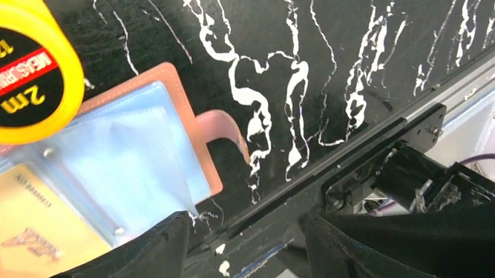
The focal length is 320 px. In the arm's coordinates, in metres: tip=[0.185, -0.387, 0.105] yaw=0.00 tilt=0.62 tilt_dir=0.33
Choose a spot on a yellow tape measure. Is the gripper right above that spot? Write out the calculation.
Yellow tape measure: pixel (12, 72)
Spot straight below the gripper: (177, 145)
Gap right in the image ≈ -0.064 m
Gap up in the image ≈ 0.063 m
Image right, in the arm's axes = (cos(yaw), sin(yaw)) = (cos(0.00), sin(0.00)) = (1.000, 0.000)
Image up, in the arm's axes = (-sin(yaw), cos(yaw)) = (0.000, 1.000)
Move = gap right * image right + gap up * image up = -0.064 * (1.000, 0.000) + 0.063 * (0.000, 1.000) = (-0.064, 0.063) m
Target = tip + move = (0.185, -0.387) + (-0.064, 0.063) = (0.121, -0.324) m
Length of the move = sqrt((-0.064)^2 + 0.063^2) = 0.090 m
Lined up (within 0.02 m)? 0.090 >= 0.02, so no
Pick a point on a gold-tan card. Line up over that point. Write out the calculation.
Gold-tan card: pixel (16, 233)
Spot straight below the gripper: (177, 145)
Gap right in the image ≈ -0.097 m
Gap up in the image ≈ -0.023 m
Image right, in the arm's axes = (cos(yaw), sin(yaw)) = (cos(0.00), sin(0.00)) = (1.000, 0.000)
Image up, in the arm's axes = (-sin(yaw), cos(yaw)) = (0.000, 1.000)
Move = gap right * image right + gap up * image up = -0.097 * (1.000, 0.000) + (-0.023) * (0.000, 1.000) = (-0.097, -0.023) m
Target = tip + move = (0.185, -0.387) + (-0.097, -0.023) = (0.088, -0.410) m
Length of the move = sqrt((-0.097)^2 + (-0.023)^2) = 0.100 m
Lined up before moving (within 0.02 m)? 0.100 >= 0.02, so no
